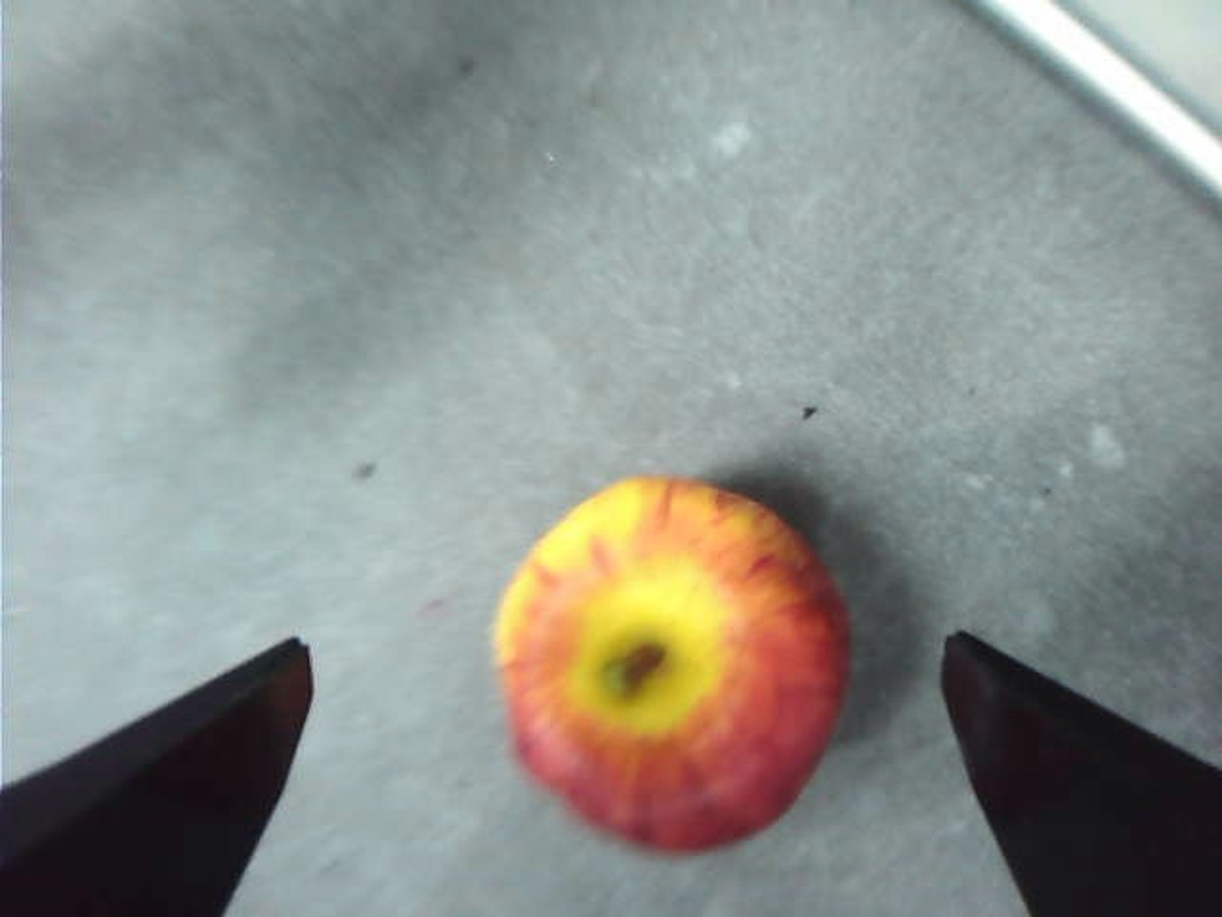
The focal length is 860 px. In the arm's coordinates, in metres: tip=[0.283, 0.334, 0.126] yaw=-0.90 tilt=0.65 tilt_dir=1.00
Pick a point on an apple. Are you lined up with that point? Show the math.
Apple: pixel (669, 661)
Spot straight below the gripper: (673, 663)
Gap right in the image ≈ -0.001 m
Gap up in the image ≈ 0.001 m
Image right, in the arm's axes = (cos(yaw), sin(yaw)) = (cos(-0.90), sin(-0.90)) = (0.622, -0.783)
Image up, in the arm's axes = (-sin(yaw), cos(yaw)) = (0.783, 0.622)
Move = gap right * image right + gap up * image up = -0.001 * (0.622, -0.783) + 0.001 * (0.783, 0.622) = (0.000, 0.001) m
Target = tip + move = (0.283, 0.334) + (0.000, 0.001) = (0.283, 0.335) m
Distance to move = sqrt(0.000^2 + 0.001^2) = 0.001 m
Lined up (within 0.02 m)? 0.001 < 0.02, so yes
